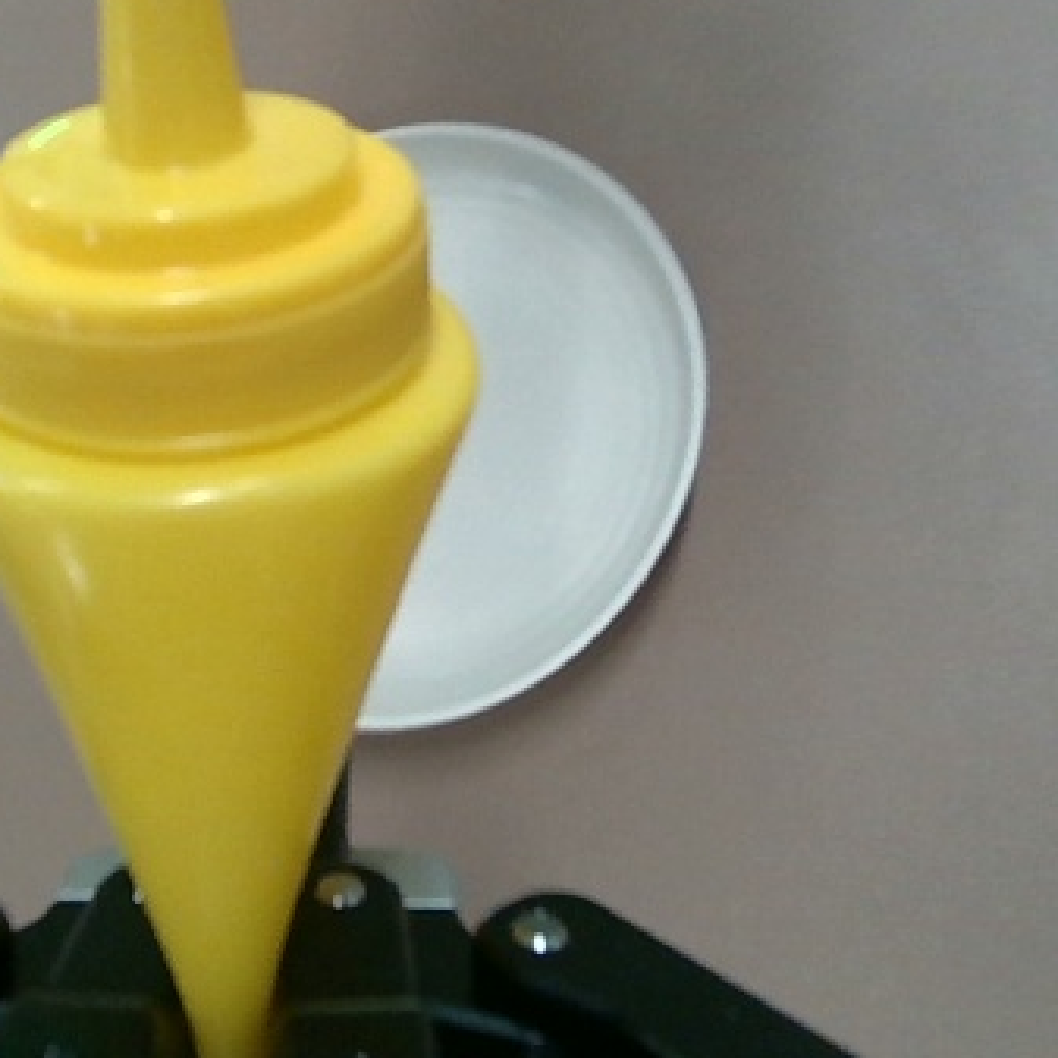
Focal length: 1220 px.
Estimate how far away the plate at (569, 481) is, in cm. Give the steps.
Actual span ~ 17.1 cm
Opposite edges: (527, 689), (550, 144)
Apparent span = sqrt((550 - 527)**2 + (689 - 144)**2) = 545 px
Distance = focal length * actual span / apparent span = 1220 * 17.1 / 545 = 38.3 cm
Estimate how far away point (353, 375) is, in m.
0.093
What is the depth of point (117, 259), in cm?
8.9
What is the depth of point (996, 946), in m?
0.300
